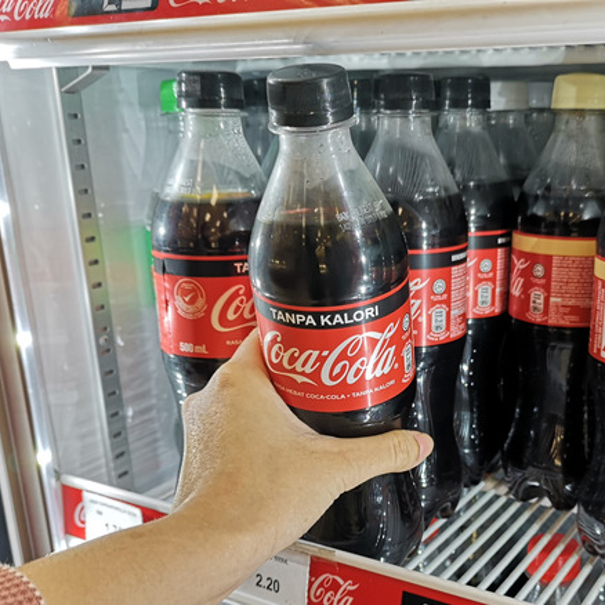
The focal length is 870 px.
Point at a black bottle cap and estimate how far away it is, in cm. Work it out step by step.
Pixel: (310, 95)
Endpoints: (268, 97), (348, 94)
Size in the image = √((348 − 268)² + (97 − 94)²) = 80 px
Actual size ≈ 2.9 cm
Depth = focal length × actual size / size in the image = 870 × 2.9 / 80 = 31.5 cm
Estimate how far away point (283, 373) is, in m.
0.35
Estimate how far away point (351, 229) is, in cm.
34.4
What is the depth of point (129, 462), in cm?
51.5
